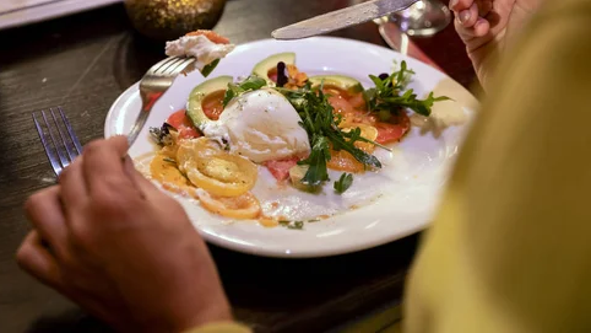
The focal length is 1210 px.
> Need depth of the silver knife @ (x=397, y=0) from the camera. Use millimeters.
It's about 919 millimeters away.
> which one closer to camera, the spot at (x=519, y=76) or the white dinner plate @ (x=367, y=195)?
The spot at (x=519, y=76).
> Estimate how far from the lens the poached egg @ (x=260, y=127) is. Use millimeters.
I'd say 855 millimeters.
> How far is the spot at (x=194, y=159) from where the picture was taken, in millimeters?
Depth: 843 millimeters.
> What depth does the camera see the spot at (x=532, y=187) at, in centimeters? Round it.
Looks like 59 centimeters.
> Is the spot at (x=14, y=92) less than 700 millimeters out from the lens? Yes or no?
no
